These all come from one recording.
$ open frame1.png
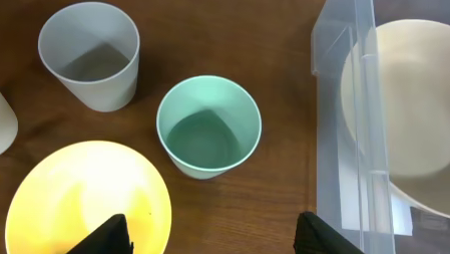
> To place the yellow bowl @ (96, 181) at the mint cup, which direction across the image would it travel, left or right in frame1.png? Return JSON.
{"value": "right"}
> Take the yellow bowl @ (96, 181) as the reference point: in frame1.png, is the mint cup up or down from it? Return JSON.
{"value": "up"}
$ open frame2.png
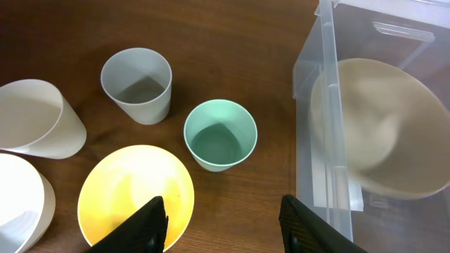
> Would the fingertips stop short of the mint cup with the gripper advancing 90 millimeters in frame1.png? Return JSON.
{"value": true}
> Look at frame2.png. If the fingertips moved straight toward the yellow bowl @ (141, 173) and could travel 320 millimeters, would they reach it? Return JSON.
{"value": true}
